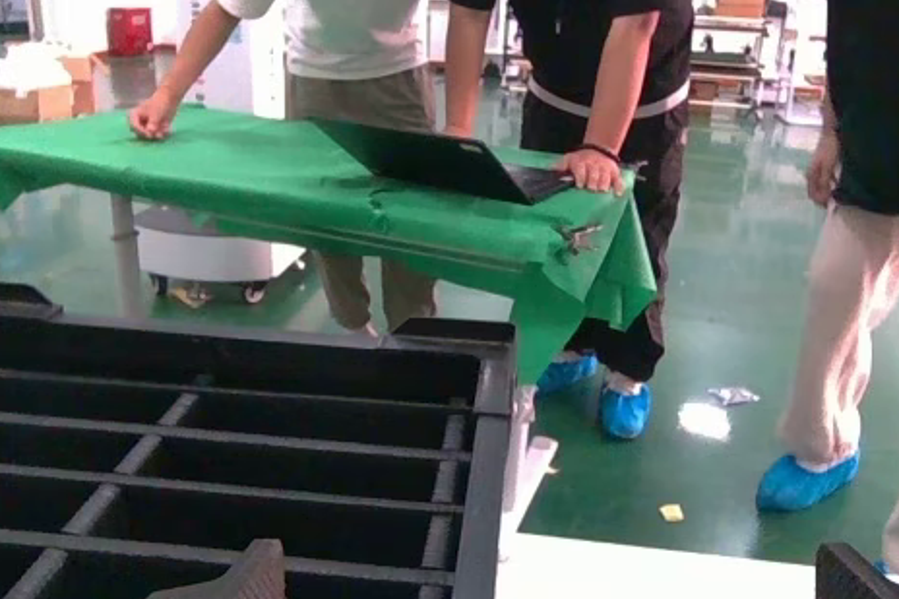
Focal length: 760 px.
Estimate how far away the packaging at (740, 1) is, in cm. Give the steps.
Physical size ≈ 38.2 cm
Opposite edges: (718, 0), (766, 4)
Apparent size = √((766 − 718)² + (4 − 0)²) = 48 px
Depth = focal length × physical size / apparent size = 760 × 38.2 / 48 = 604.8 cm
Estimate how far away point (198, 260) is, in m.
2.47
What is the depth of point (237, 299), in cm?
257.9
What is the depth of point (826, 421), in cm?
154.2
